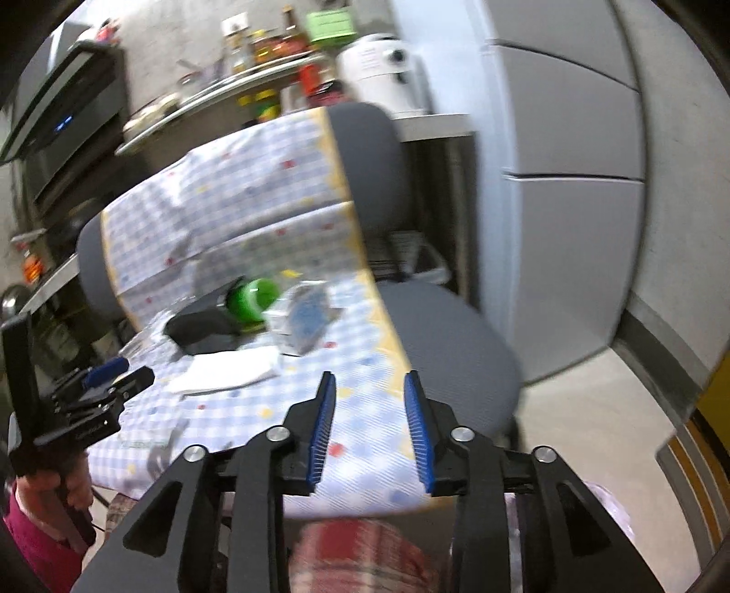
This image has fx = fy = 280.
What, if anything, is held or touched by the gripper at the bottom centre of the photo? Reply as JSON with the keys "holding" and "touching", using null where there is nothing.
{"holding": null, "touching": null}
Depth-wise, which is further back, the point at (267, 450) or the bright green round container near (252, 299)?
bright green round container near (252, 299)
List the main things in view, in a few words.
Grippers, chair, checked cloth, green round object, box, folded white cloth, shelf with bottles, fridge, hand
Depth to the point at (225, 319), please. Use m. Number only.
0.391
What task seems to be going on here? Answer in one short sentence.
Someone seems to be using hand-held grippers to pick up or arrange items on a cloth-covered chair.
